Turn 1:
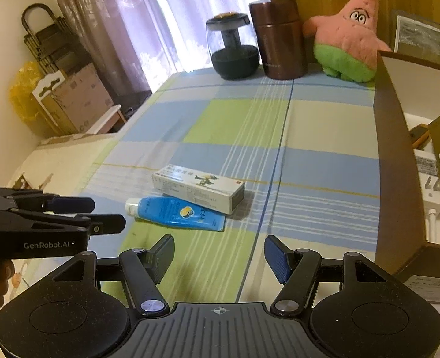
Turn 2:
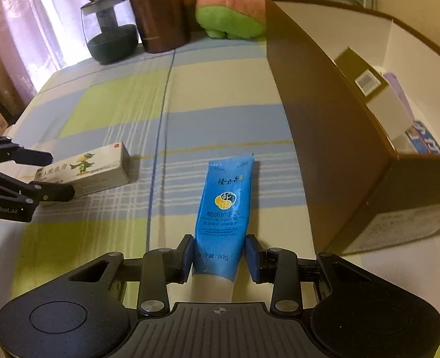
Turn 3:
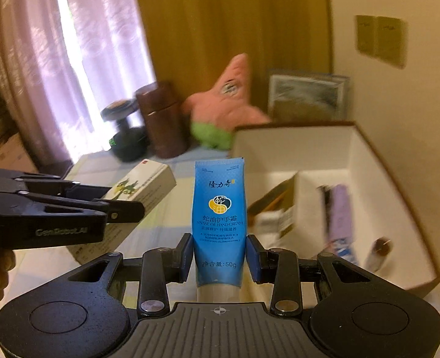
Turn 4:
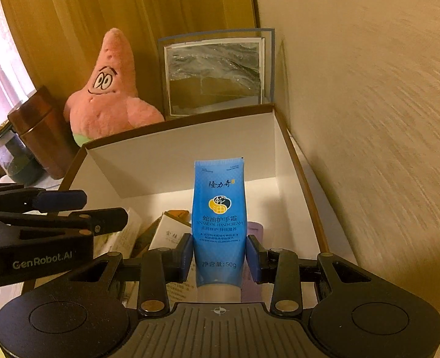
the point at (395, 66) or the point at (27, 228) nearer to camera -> the point at (27, 228)
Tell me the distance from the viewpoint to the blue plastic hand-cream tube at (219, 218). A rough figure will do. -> 15 cm
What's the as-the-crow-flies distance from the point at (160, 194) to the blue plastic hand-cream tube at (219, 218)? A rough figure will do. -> 20 cm
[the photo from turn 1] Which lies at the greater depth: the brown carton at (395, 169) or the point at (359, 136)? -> the point at (359, 136)
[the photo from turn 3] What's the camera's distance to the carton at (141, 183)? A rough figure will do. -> 20 cm
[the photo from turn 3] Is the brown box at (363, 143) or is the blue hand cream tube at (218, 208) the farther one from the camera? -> the brown box
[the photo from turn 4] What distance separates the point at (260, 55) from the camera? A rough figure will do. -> 31 cm
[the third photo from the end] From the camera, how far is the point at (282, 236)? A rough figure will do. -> 17 cm
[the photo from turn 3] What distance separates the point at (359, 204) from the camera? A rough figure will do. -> 37 cm
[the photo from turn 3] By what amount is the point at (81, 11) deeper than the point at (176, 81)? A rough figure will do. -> 42 cm
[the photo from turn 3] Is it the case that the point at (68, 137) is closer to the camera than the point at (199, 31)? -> no
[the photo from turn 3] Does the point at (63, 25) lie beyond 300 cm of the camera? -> no
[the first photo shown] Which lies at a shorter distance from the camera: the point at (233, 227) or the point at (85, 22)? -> the point at (233, 227)
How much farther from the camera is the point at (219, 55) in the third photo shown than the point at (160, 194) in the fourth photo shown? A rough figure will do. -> 21 cm
